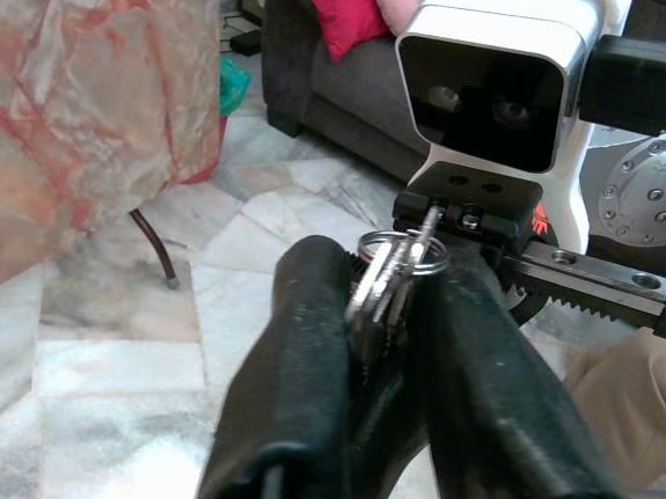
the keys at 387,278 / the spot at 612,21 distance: 8 cm
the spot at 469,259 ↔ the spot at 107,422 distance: 95 cm
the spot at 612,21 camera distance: 10 cm
